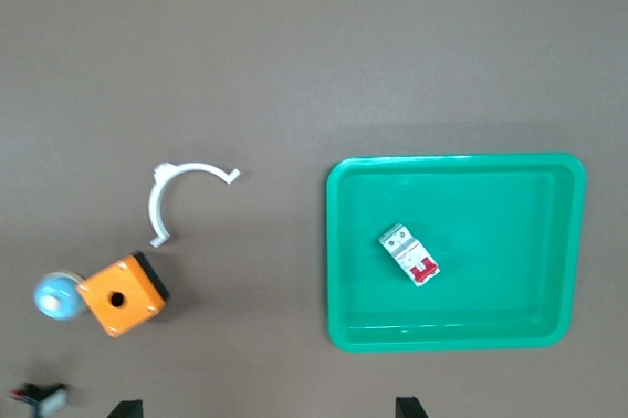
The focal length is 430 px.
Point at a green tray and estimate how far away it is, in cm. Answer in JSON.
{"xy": [498, 218], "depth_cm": 57.4}
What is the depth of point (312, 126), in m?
0.551
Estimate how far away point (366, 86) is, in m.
0.540
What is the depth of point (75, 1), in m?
0.518
